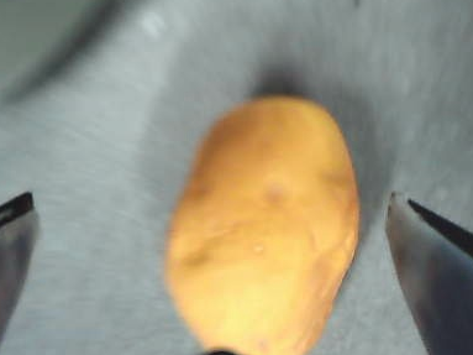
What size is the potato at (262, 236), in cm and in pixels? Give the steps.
True span ≈ 8.4 cm
Opposite edges: (218, 348), (315, 104)
Apparent span = sqrt((315 - 218)^2 + (348 - 104)^2) = 263 px
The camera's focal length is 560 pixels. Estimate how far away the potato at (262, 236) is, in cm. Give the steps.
Depth = focal length * true span / apparent span = 560 * 8.4 / 263 = 17.9 cm
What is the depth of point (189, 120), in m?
0.24
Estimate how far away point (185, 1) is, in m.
0.24
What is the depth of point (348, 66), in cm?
23.0
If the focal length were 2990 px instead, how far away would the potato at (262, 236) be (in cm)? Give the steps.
Depth = focal length * true span / apparent span = 2990 * 8.4 / 263 = 95.5 cm
